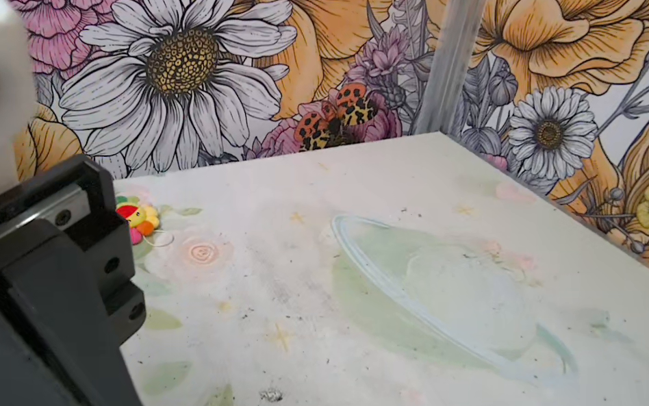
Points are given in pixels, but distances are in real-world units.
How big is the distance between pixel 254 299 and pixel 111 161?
13.45 inches

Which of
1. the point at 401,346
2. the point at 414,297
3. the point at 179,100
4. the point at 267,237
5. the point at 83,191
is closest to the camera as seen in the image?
the point at 83,191

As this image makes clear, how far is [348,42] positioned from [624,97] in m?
0.36

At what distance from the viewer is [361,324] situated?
448 millimetres

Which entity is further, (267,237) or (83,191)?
(267,237)

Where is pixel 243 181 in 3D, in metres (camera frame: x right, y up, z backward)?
(-0.116, 0.026, -0.629)

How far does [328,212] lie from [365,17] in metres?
0.31

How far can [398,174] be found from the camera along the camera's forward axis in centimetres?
69.8

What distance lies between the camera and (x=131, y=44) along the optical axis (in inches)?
22.91

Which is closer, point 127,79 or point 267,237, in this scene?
point 267,237

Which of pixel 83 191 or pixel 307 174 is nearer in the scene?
pixel 83 191

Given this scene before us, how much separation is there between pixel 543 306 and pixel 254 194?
343 mm

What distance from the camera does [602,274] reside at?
57.0 cm

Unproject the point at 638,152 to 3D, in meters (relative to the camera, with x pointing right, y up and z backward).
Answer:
(0.365, 0.055, -0.633)

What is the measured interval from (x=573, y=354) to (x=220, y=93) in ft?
1.69

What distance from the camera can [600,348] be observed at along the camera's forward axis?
18.72 inches

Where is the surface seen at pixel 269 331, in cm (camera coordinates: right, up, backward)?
(-5.4, -11.1, -42.3)

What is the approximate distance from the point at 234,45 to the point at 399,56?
0.941 feet

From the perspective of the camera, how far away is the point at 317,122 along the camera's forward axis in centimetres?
78.3

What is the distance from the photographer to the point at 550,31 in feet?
2.31

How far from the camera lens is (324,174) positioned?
67.2 centimetres

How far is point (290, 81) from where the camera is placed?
28.37 inches

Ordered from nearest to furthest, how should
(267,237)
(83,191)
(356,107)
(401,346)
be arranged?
1. (83,191)
2. (401,346)
3. (267,237)
4. (356,107)
